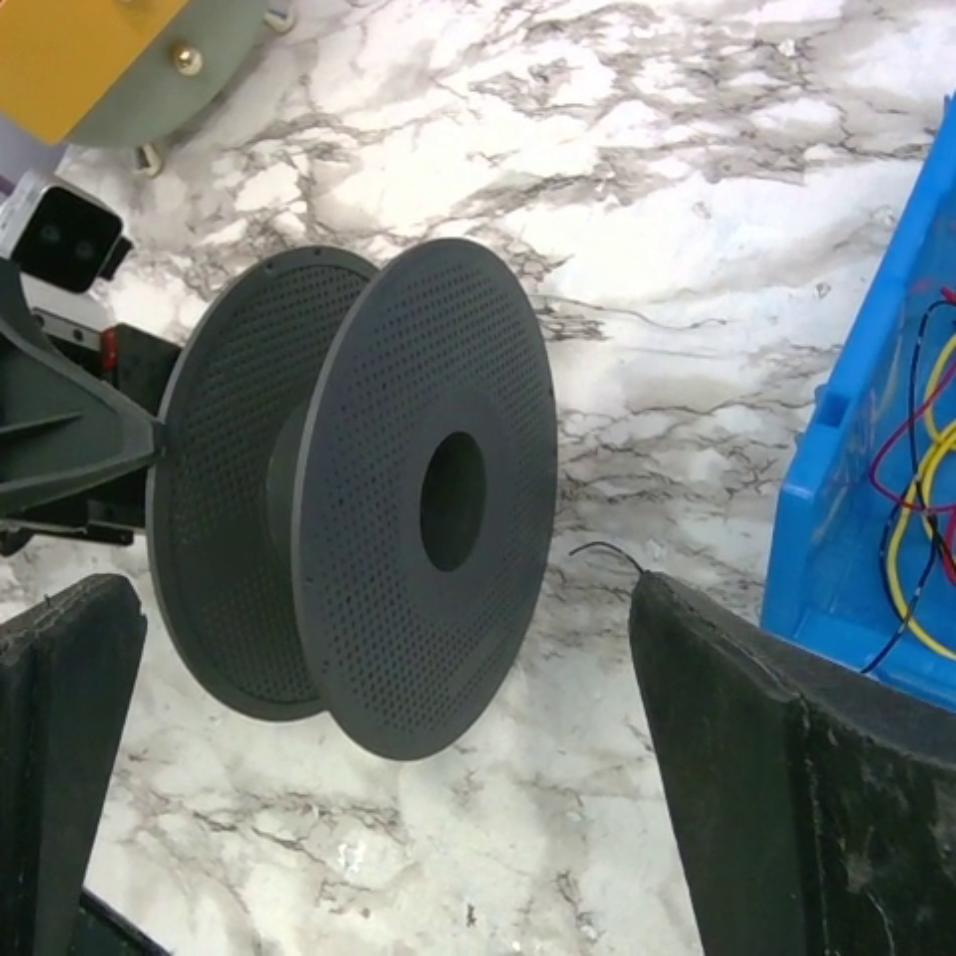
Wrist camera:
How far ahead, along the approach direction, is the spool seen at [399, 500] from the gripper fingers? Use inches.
2.9
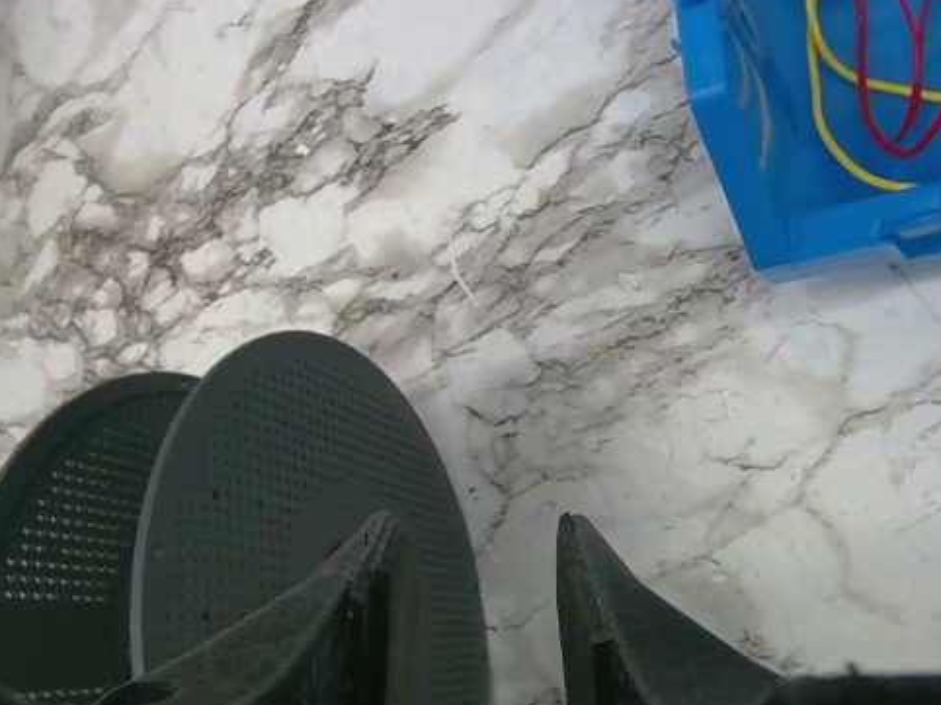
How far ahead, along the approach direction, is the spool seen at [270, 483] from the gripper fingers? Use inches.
2.6
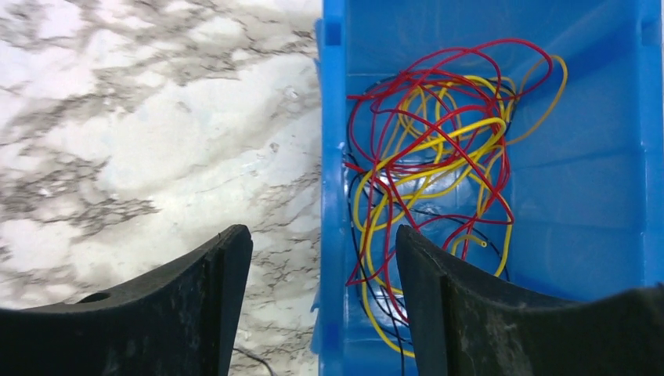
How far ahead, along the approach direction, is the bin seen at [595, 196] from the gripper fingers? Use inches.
1.0
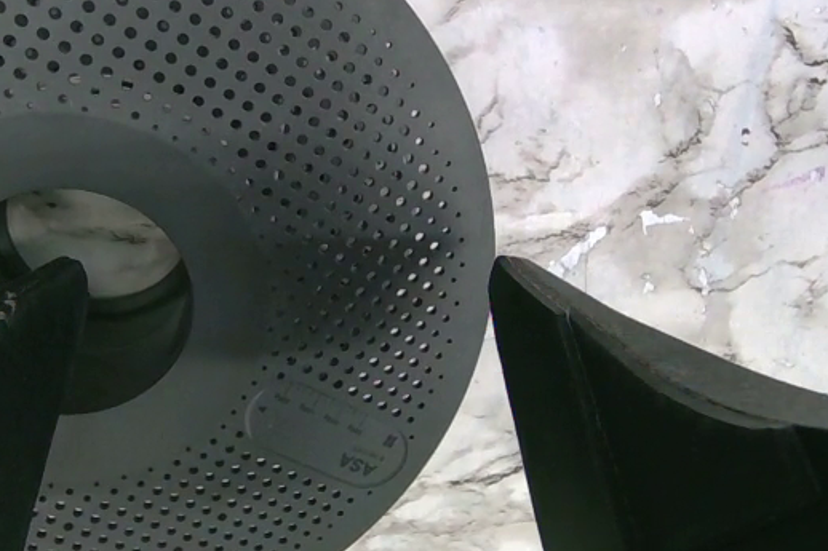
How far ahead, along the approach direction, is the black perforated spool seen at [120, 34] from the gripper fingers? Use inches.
1.2
